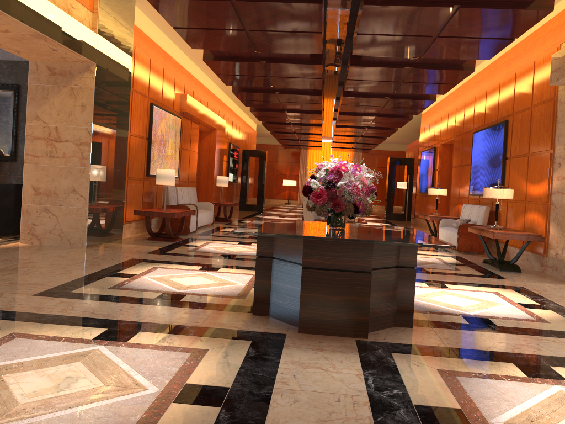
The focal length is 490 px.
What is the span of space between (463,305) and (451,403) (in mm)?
2527

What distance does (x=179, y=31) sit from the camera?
7.23m

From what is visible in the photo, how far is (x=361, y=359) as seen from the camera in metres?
3.16

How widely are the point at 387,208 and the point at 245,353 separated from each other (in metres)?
16.9

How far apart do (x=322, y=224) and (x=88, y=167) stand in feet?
13.8

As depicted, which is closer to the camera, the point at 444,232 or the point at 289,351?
the point at 289,351

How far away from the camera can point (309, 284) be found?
364 centimetres

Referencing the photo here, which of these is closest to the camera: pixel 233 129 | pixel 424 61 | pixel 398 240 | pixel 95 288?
pixel 398 240

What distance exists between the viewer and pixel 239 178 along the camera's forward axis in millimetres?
20663

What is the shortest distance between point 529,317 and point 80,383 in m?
3.95

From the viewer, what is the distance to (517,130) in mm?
8749

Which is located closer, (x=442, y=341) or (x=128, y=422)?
(x=128, y=422)

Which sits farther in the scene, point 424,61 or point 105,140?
point 424,61

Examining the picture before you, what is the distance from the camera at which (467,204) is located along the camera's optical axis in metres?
10.7

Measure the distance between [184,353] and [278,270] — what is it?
45.1 inches

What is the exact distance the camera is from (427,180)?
51.8 ft

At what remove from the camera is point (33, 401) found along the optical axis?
2319 millimetres

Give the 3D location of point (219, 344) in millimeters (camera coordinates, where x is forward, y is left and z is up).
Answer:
(3301, 426, -1024)

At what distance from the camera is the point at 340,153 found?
30984mm

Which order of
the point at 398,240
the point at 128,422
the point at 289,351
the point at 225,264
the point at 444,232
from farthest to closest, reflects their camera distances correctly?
the point at 444,232
the point at 225,264
the point at 398,240
the point at 289,351
the point at 128,422

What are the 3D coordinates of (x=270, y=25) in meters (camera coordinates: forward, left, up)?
(6.69, 0.16, 2.29)

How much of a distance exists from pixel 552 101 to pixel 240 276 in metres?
5.47

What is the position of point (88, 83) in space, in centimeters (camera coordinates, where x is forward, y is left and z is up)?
(723, 287, 161)
